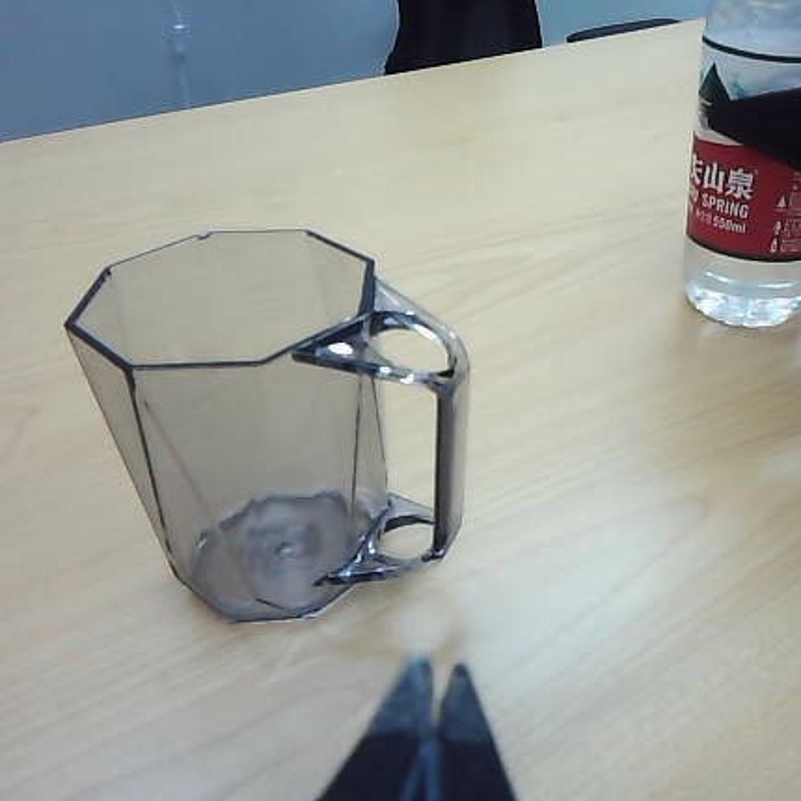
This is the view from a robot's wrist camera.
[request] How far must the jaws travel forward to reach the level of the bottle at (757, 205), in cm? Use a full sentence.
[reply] The forward offset of the bottle at (757, 205) from the gripper's fingertips along the gripper's pointing direction is 29.5 cm.
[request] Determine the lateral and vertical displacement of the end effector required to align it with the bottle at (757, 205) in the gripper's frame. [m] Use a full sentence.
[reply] In the gripper's frame, pointing the fingers straight at the bottle at (757, 205) calls for a shift of 0.111 m to the right and 0.043 m down.
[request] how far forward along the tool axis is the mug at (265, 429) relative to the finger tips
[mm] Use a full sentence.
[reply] Depth-wise, along the approach, the mug at (265, 429) lies in front of the fingers by 120 mm.
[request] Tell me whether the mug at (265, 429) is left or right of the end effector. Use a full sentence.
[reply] Aligning the TCP with the mug at (265, 429) requires a shift to the left.
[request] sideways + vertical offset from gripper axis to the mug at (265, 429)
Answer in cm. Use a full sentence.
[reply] To line the gripper up with the mug at (265, 429) in its own frame, it should move 5.9 cm to the left and 4.6 cm down.
